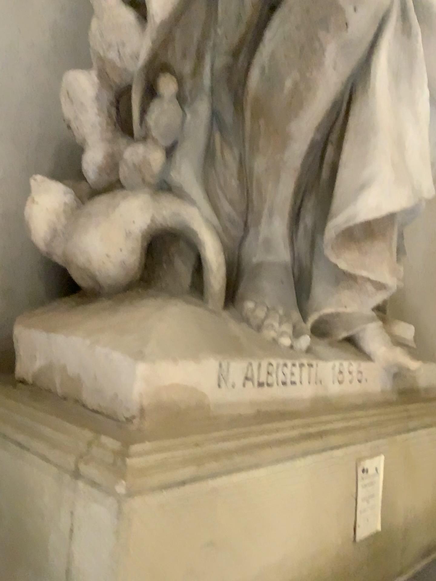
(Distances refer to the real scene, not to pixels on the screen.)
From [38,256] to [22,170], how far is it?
0.30m

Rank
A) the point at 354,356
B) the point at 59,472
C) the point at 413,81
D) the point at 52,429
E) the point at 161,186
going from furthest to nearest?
the point at 354,356, the point at 161,186, the point at 413,81, the point at 52,429, the point at 59,472

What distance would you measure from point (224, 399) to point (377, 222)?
63 centimetres

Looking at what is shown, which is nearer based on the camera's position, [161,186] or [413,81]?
[413,81]

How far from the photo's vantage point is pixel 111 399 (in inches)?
37.3

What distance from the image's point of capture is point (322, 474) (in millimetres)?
1177

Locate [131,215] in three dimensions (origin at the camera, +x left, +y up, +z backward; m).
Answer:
(0.24, 0.20, -1.33)

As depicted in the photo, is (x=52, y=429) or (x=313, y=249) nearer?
(x=52, y=429)

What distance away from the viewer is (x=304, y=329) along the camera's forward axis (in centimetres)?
136

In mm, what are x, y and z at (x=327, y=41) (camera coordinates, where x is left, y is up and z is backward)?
(-246, 565, -1109)

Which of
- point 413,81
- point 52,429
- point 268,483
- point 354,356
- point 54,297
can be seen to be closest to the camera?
point 52,429

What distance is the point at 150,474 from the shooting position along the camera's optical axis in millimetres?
806

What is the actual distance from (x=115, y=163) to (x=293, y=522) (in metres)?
1.02

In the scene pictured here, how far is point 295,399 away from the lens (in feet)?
4.09

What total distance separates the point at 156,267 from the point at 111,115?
45 cm

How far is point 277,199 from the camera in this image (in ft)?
4.63

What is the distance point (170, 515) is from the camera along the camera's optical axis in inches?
32.6

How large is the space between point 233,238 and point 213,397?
674 mm

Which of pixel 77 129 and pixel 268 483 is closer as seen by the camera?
pixel 268 483

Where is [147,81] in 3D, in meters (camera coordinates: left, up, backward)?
(0.19, 0.56, -1.31)

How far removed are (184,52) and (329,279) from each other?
0.74m

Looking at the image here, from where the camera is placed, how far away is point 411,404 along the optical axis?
163 cm

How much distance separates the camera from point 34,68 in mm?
1726
